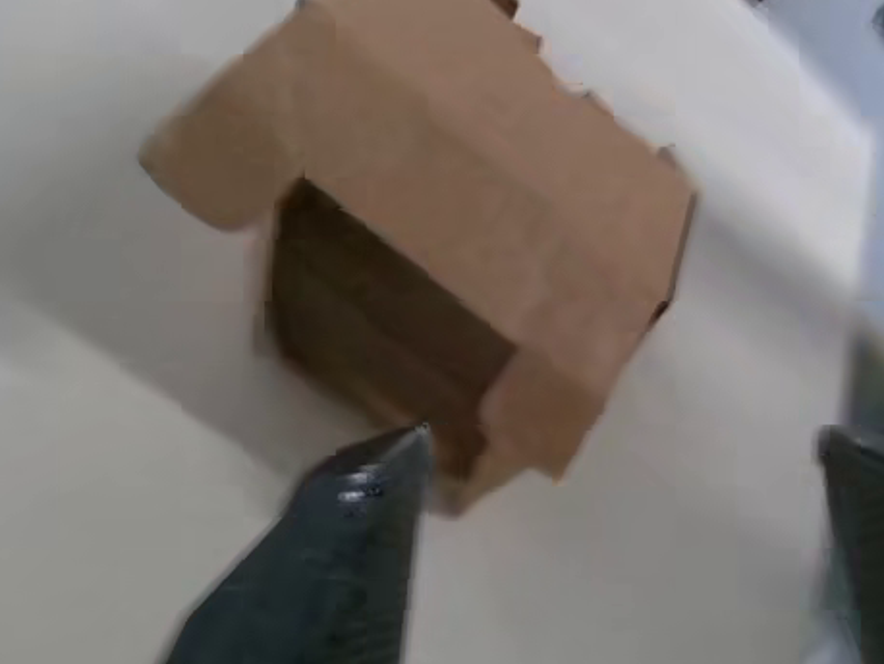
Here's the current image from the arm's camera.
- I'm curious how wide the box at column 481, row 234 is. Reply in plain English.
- Probably around 10.1 centimetres.
